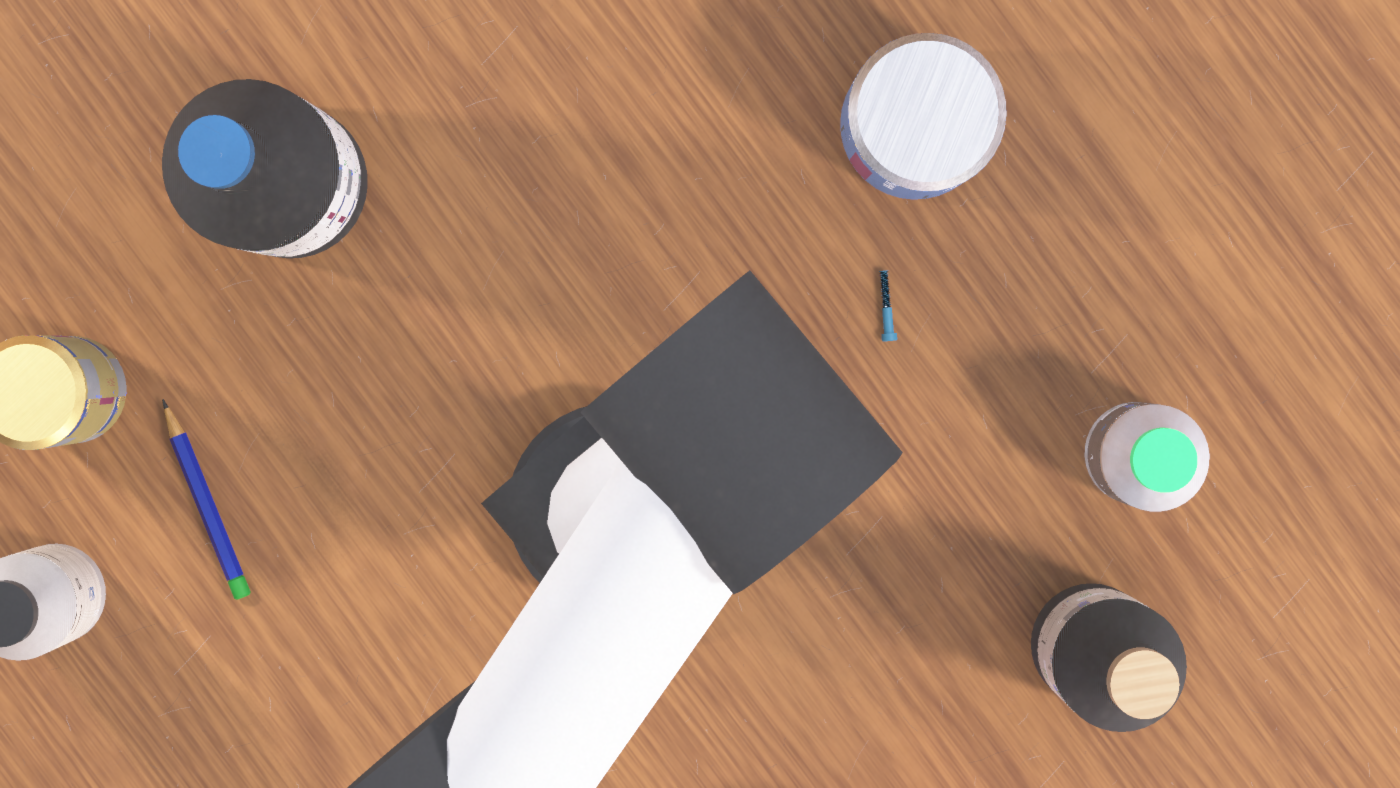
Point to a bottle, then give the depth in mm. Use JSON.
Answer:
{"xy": [1109, 657], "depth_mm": 1712}

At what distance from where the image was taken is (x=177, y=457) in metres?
1.903

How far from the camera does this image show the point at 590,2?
1905mm

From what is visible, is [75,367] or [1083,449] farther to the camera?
[1083,449]

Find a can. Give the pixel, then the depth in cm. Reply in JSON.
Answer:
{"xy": [923, 116], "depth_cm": 179.6}

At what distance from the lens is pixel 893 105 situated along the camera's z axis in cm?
179.6

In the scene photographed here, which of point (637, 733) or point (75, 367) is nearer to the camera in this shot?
point (75, 367)

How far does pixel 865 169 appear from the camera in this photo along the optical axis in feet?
6.037

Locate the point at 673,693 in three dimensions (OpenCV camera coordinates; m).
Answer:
(-0.013, 0.149, 1.909)

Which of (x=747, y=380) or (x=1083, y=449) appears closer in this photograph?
(x=747, y=380)

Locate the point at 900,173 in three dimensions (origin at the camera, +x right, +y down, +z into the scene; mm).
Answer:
(94, -103, 1796)

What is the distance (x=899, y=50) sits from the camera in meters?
1.795

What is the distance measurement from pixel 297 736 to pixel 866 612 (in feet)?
0.948

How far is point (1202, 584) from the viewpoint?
75.14 inches

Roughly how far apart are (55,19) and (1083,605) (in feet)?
1.913

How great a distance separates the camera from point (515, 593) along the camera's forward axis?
6.262 feet

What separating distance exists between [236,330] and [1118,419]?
0.438 meters

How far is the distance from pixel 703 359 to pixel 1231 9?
2.188 ft

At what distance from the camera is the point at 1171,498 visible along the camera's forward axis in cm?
181.2
